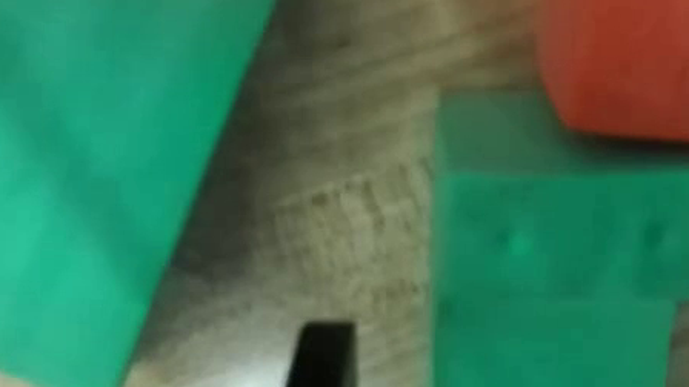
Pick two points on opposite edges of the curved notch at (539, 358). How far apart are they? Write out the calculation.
Physical size ~ 3.6 cm
Edges: (431, 353), (668, 366)
Apparent size = sqrt((668 - 431)**2 + (366 - 353)**2) = 237 px
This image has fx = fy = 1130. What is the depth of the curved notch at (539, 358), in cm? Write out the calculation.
Distance from the camera = focal length * physical size / apparent size = 1130 * 3.6 / 237 = 17.2 cm
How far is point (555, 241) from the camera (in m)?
0.15
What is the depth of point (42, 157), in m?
0.14
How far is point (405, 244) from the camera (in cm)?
18.5
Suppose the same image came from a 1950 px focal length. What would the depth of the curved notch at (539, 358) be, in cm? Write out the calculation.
Distance from the camera = focal length * physical size / apparent size = 1950 * 3.6 / 237 = 29.6 cm
